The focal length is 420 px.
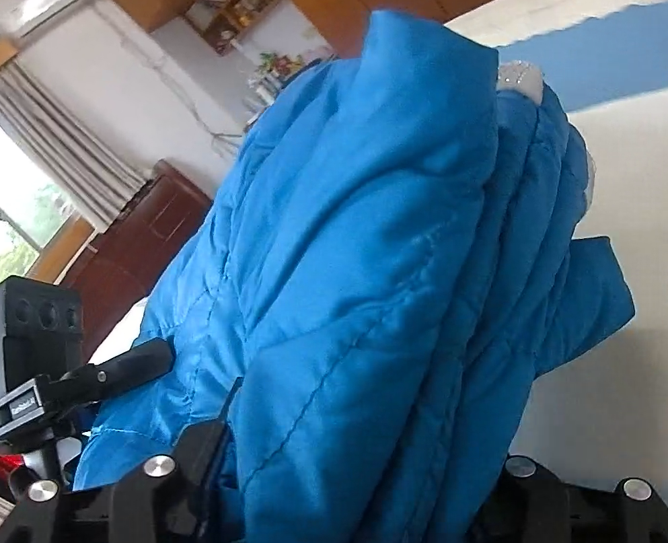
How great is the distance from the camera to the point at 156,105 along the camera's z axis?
269.1cm

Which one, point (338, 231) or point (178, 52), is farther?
point (178, 52)

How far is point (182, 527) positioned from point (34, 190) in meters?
2.960

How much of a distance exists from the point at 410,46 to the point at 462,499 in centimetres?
9.5

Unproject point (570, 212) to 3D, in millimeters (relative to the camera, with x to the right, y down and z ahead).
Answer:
(61, -16, 94)

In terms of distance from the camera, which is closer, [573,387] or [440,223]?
[440,223]

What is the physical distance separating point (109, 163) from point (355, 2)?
180.6 centimetres

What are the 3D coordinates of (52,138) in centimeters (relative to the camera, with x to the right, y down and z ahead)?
(-178.5, -84.6, 208.9)

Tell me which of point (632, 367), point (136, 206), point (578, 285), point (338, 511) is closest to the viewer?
point (338, 511)

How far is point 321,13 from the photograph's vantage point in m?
2.087

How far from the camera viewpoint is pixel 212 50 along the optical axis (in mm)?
3017

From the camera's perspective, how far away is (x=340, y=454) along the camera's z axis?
0.224ft

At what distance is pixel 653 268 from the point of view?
18.1 cm

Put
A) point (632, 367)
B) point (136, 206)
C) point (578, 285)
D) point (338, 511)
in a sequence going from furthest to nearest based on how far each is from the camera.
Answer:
point (136, 206) → point (632, 367) → point (578, 285) → point (338, 511)

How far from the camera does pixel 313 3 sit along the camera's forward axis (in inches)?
80.60

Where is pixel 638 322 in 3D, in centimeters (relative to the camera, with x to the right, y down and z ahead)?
(15.7, 2.6, 17.1)

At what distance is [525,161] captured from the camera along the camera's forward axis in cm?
8.8

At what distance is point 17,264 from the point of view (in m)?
2.171

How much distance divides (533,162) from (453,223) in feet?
0.106

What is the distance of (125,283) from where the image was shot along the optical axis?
2.379 metres

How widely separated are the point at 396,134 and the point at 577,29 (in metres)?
0.597

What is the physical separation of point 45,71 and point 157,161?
1.131 meters
